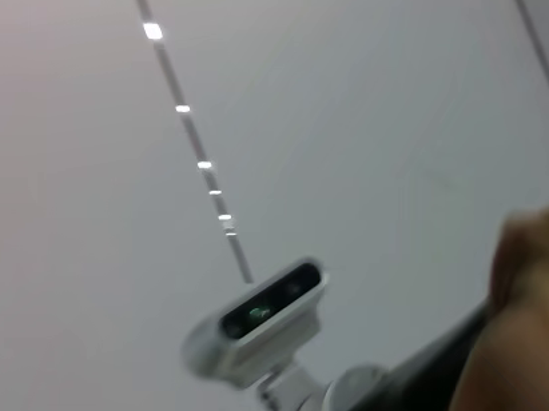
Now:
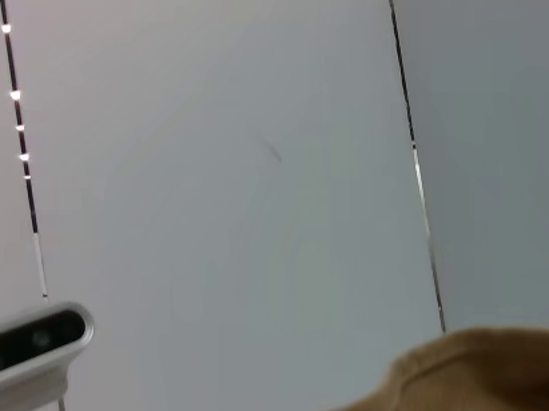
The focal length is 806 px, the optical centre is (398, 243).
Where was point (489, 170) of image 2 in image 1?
out of view
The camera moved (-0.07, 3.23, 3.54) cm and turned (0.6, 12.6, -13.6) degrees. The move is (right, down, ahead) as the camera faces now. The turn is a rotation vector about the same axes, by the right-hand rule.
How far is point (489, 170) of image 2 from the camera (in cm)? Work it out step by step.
In image 1: out of view, so can't triangulate
Depth: about 76.8 cm
